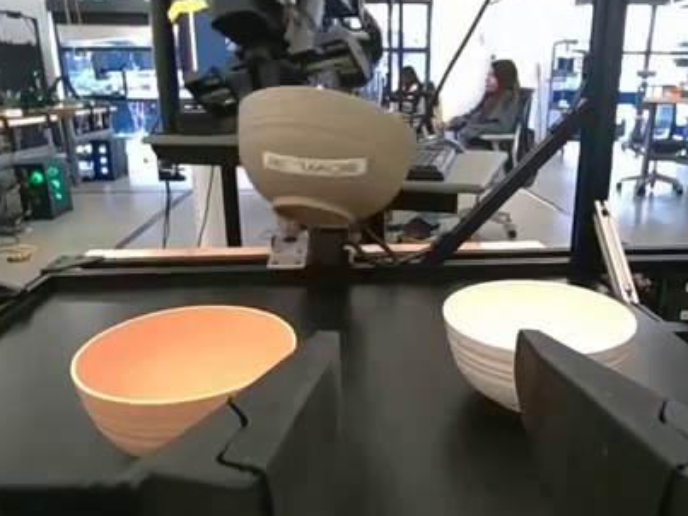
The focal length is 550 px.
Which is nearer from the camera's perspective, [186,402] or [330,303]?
[186,402]

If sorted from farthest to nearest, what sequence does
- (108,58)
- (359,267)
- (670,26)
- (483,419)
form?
(108,58) > (670,26) > (359,267) > (483,419)

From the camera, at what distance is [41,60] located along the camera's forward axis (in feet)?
16.305

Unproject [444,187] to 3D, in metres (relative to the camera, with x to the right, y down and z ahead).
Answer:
(0.215, -0.150, 1.163)

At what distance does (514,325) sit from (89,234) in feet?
14.338

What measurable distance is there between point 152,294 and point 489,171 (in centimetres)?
91.0

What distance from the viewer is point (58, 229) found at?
453.5cm

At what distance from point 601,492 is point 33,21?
624.6 cm

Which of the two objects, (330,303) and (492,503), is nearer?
(492,503)

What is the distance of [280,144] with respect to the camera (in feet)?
1.328

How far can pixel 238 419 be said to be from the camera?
0.070 meters

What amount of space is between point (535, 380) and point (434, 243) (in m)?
0.714

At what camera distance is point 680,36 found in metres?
4.780

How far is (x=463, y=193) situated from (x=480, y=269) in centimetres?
43.2

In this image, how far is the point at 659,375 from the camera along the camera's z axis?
48.5 cm

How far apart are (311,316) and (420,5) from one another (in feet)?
16.352

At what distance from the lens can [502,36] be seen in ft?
15.002

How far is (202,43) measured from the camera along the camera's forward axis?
1.273 metres

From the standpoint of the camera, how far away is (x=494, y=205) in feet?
2.519

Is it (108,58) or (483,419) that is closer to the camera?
(483,419)

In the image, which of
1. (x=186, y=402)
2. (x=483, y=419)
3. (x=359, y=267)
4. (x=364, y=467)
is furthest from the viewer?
(x=359, y=267)

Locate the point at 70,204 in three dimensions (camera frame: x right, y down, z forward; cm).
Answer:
(-247.9, -48.9, 519.0)

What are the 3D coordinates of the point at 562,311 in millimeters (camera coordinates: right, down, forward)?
(196, 48, 483)
